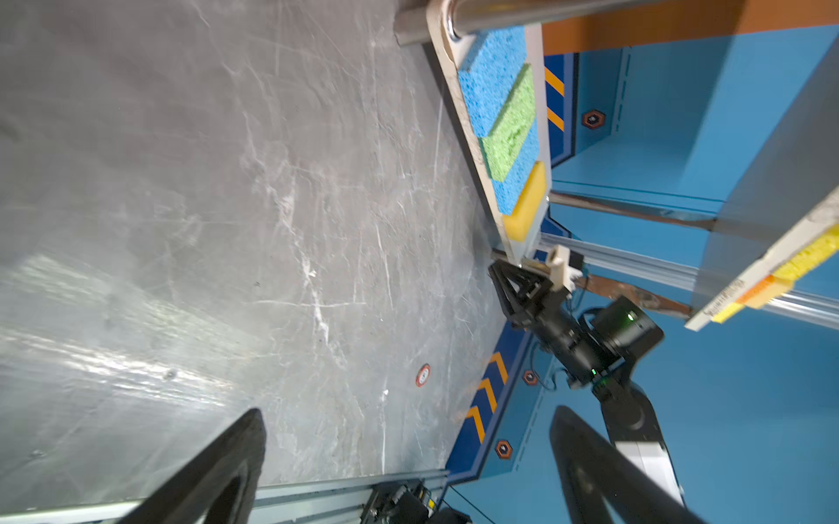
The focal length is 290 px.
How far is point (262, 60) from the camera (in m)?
0.207
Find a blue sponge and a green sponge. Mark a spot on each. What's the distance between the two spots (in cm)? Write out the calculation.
Blue sponge: at (508, 190), depth: about 41.2 cm
Green sponge: at (502, 144), depth: about 35.2 cm
Offset across the image: about 4.7 cm
Depth offset = 41.2 - 35.2 = 6.0 cm
Distance = sqrt(offset across the image^2 + depth offset^2) = sqrt(4.7^2 + 6.0^2) = 7.6 cm
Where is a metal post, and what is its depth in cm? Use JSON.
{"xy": [464, 20], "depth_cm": 24.4}
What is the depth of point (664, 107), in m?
0.522
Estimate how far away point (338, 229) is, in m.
0.297
